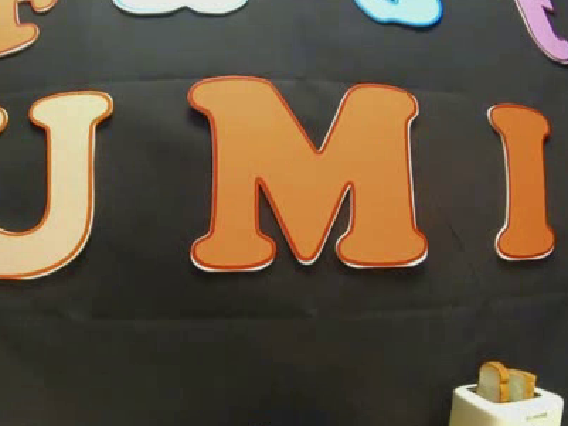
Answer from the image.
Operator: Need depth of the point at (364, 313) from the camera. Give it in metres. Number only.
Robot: 0.656
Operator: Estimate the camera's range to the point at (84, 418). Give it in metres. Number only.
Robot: 0.551
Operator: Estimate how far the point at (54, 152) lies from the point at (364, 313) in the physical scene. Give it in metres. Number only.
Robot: 0.533
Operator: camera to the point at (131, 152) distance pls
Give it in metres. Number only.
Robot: 0.625
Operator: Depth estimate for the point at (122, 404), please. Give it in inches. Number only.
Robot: 22.4
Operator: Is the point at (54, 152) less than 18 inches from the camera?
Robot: no
